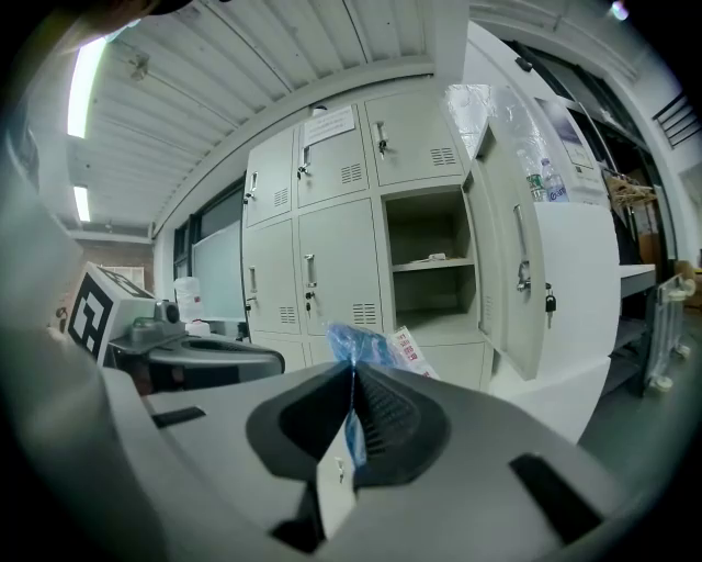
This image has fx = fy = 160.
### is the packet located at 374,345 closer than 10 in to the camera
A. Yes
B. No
A. Yes

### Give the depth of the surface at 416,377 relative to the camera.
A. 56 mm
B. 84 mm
B. 84 mm

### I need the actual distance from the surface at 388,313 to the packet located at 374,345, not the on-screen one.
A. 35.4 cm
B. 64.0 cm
A. 35.4 cm

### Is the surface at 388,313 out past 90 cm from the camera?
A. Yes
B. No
B. No

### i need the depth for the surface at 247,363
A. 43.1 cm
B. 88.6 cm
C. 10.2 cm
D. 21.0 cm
C. 10.2 cm

